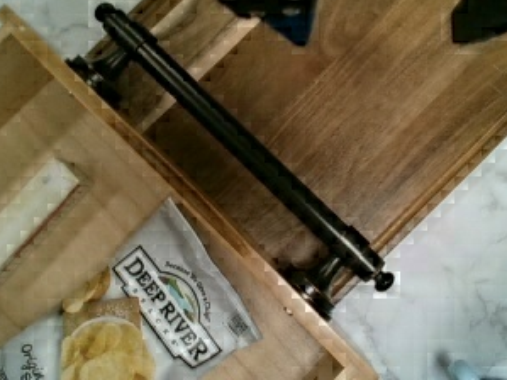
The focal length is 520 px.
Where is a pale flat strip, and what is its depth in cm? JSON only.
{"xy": [14, 219], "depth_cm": 40.0}
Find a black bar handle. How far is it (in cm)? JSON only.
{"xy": [243, 143], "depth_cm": 38.3}
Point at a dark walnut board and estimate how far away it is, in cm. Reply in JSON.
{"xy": [385, 117], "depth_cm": 45.3}
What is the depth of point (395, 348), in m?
0.440
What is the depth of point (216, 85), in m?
0.463
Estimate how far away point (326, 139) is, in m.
0.452
